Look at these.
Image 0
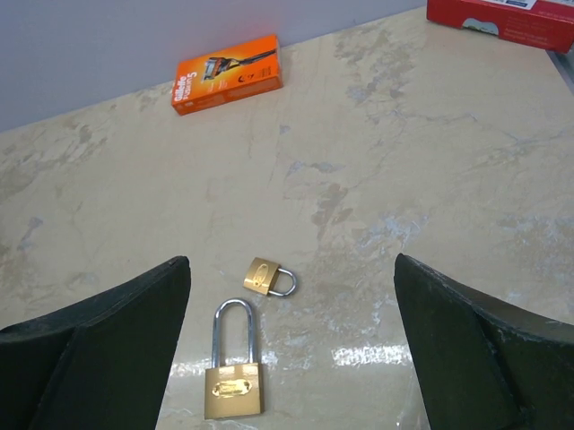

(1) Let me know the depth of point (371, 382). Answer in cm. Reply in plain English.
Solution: Somewhere near 31.6cm.
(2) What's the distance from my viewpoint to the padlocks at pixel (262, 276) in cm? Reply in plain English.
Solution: Maybe 38.3cm.
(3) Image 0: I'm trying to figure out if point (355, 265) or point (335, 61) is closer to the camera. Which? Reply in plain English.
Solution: It looks like point (355, 265) is nearer.
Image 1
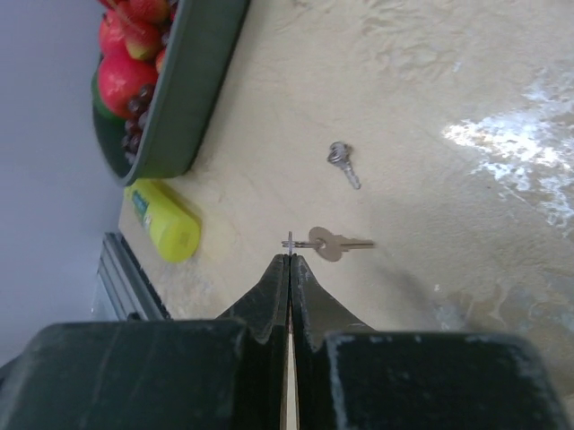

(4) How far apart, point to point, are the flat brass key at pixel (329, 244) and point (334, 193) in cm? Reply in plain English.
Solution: Around 3.2cm.
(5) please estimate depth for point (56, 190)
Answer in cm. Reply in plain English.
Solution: 52.4cm or so.
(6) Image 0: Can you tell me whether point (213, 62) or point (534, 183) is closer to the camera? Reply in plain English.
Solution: Looks like point (534, 183).
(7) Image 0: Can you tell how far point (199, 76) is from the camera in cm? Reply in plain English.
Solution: 56.4cm or so.
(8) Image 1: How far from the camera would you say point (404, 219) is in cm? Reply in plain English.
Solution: I'd say 18.5cm.
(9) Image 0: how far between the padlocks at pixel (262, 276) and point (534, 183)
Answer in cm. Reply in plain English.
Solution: Straight line: 29.9cm.
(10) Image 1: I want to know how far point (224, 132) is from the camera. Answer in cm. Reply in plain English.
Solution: 33.1cm or so.
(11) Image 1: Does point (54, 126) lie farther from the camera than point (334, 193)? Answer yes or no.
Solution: yes
